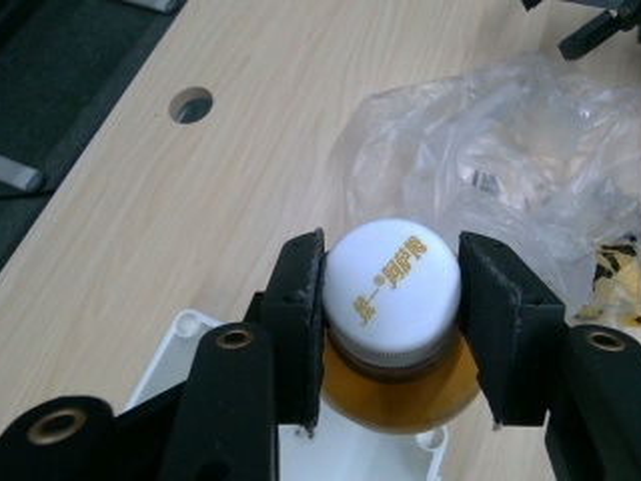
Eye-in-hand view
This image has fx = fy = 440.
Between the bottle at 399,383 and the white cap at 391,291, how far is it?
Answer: 2.4 centimetres
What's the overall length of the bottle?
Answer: 5.0 centimetres
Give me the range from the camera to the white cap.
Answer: 9.0 centimetres
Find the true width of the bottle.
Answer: 2.6 centimetres
